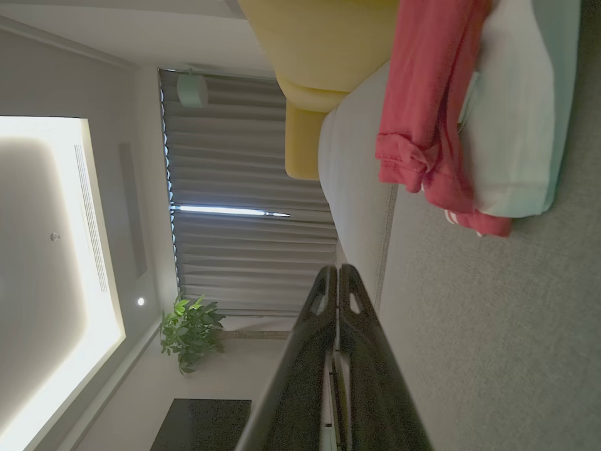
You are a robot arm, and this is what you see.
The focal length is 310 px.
How far away from the viewer does the point at <237, 91> sit in cm?
around 353 centimetres
How far is the point at <139, 223> from me, looking through this camera in cm?
around 379 centimetres
Compare the depth of the point at <88, 349> and the point at <303, 285>; which is closer to the camera?
the point at <88, 349>
Check: the point at <500, 222> nearer than 20 centimetres to camera?
yes
How far does the camera sit from the point at <106, 173> in cm?
around 317 centimetres
how far away is the point at <494, 76> from the camera in this shot
Report lengths in cm.
around 14 centimetres
Next, the distance between the point at <237, 91> and the point at <139, 223>. Report lengths in cm.
around 188 centimetres
need distance the point at <303, 285> to the point at <500, 222>
Report lengths in cm.
around 401 centimetres
